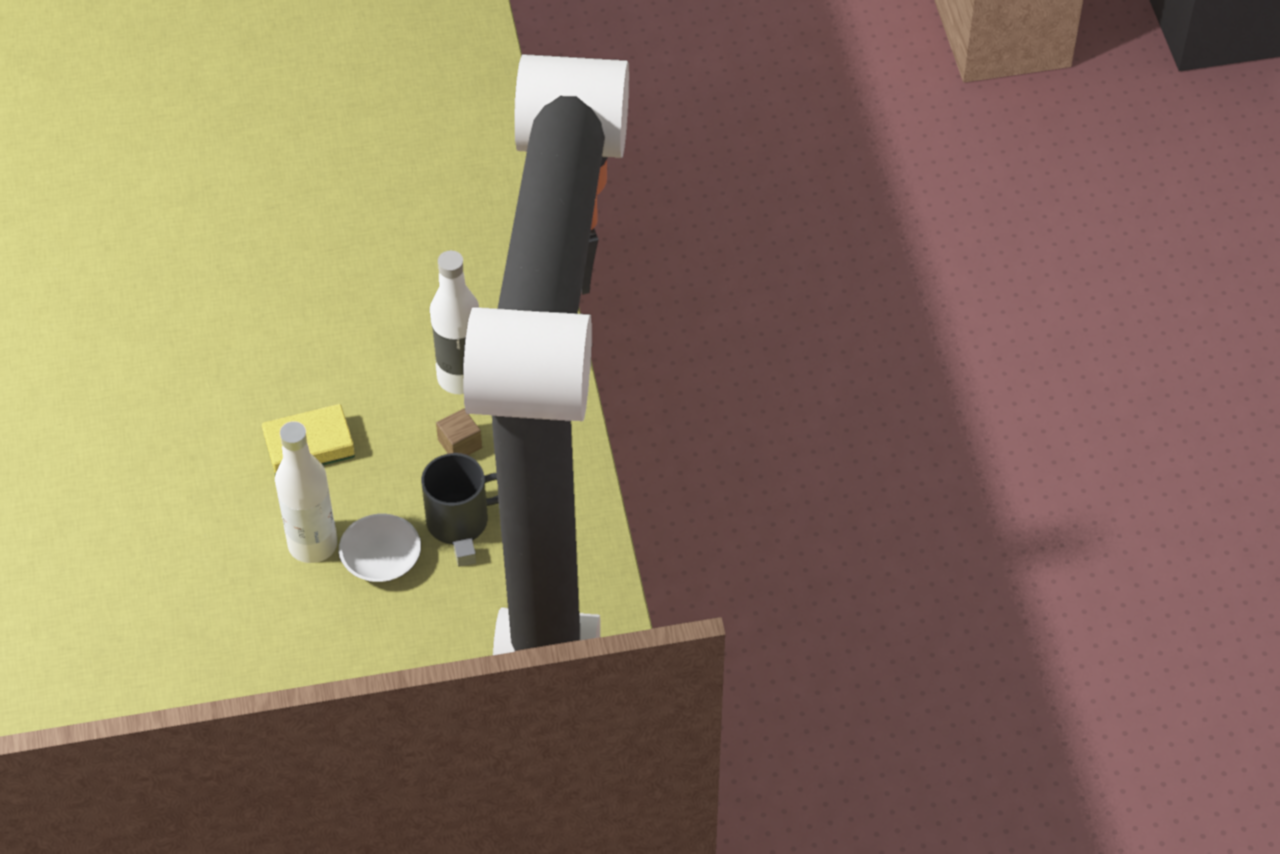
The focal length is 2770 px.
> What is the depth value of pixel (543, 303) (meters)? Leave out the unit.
2.7
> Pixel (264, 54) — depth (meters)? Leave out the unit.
3.8
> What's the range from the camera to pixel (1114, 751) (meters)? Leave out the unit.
4.0
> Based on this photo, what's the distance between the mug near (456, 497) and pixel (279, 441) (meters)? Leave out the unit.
0.2
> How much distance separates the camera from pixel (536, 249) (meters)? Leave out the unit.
2.7
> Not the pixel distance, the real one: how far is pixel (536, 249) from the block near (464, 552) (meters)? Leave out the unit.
0.7
